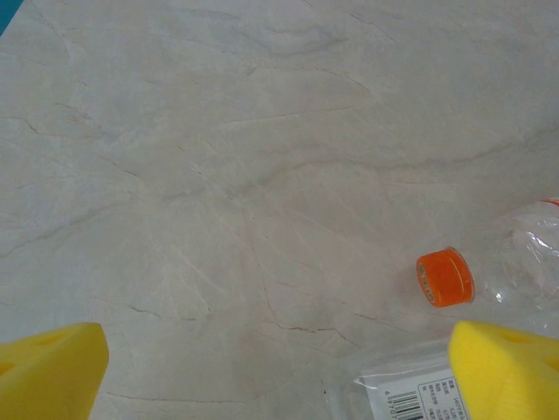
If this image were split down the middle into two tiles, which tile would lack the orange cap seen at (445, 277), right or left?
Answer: left
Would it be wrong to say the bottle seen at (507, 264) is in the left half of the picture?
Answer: yes
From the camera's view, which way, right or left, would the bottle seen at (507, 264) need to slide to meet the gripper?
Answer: left
